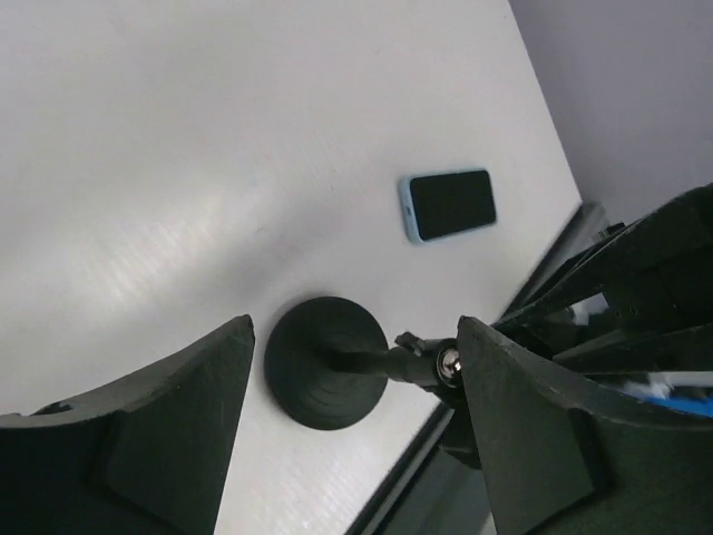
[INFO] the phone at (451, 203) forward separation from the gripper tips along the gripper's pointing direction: 293 mm
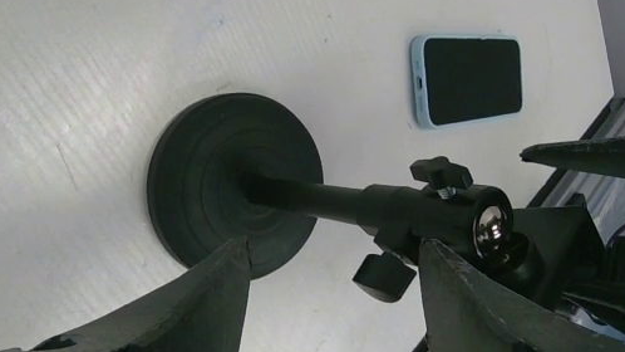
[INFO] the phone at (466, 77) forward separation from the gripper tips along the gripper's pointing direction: 258 mm
